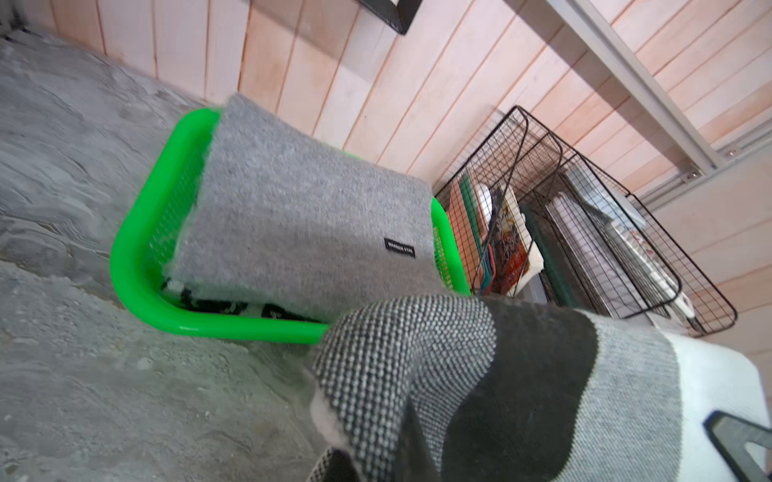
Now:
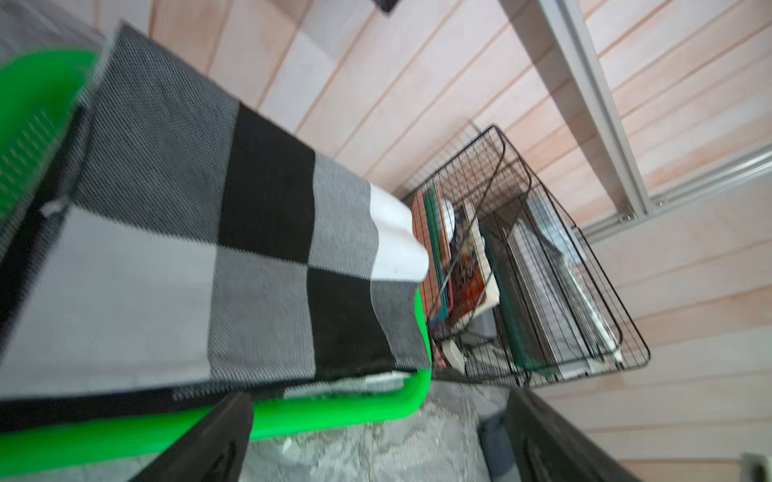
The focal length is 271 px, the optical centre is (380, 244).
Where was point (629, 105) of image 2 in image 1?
[662, 60]
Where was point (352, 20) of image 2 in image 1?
[380, 47]
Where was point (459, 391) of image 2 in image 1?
hidden
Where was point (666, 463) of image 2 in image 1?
out of view
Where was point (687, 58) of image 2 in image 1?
out of view
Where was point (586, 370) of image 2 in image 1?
[650, 329]
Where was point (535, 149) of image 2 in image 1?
[566, 122]
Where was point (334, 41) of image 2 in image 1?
[367, 67]
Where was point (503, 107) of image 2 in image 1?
[525, 89]
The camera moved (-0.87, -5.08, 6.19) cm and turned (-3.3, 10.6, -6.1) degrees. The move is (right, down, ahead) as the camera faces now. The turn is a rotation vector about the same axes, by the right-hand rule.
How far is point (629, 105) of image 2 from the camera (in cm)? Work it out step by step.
In image 1: (662, 60)
Lens distortion: small, but non-square pixels can throw off triangulation
Depth by eye ~ 44.8 cm
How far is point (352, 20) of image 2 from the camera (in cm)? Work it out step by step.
In image 1: (380, 47)
Lens distortion: small, but non-square pixels can throw off triangulation
Depth by eye ~ 33.6 cm
